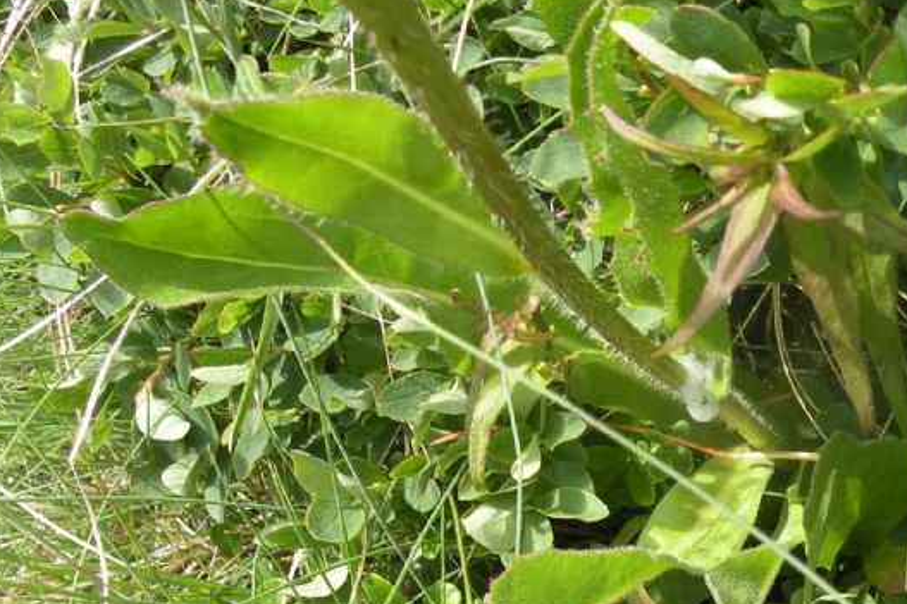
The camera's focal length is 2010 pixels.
The broad green leaf at (241, 252) and the dark green leaf at (362, 171): distance? roughly 1.8 inches
Estimate depth: the dark green leaf at (362, 171). roughly 10.6 inches
Could you estimate how far the broad green leaf at (241, 252) is from the camera? roughly 12.1 inches
From this vantage point, how far off is pixel (472, 205)? roughly 11.1 inches
